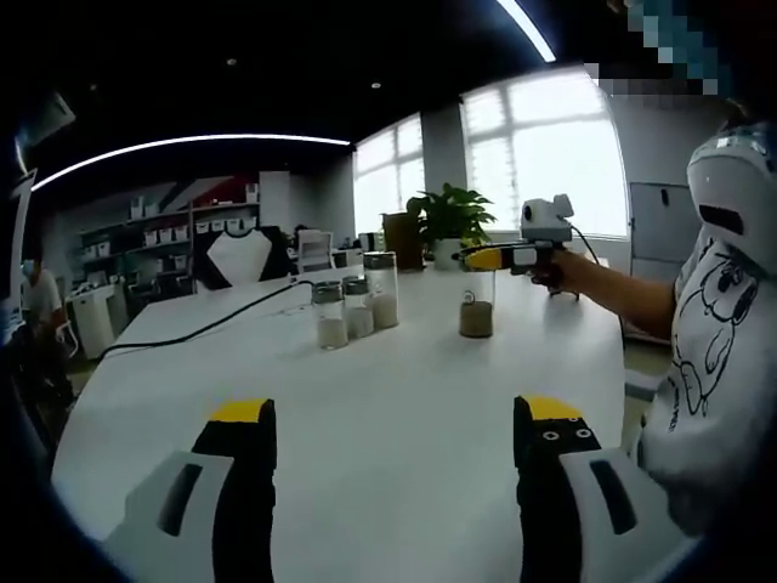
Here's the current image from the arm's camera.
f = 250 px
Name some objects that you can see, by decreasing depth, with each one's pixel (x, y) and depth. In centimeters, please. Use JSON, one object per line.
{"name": "white storage bin", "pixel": [251, 190], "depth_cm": 436.2}
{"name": "white storage bin", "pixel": [233, 226], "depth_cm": 418.8}
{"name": "green potted plant", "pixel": [448, 220], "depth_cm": 101.6}
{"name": "glass jar", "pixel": [380, 270], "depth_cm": 40.3}
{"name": "glass jar", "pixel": [358, 312], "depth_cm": 37.9}
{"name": "glass jar", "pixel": [477, 303], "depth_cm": 34.6}
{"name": "glass jar", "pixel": [332, 327], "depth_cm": 34.2}

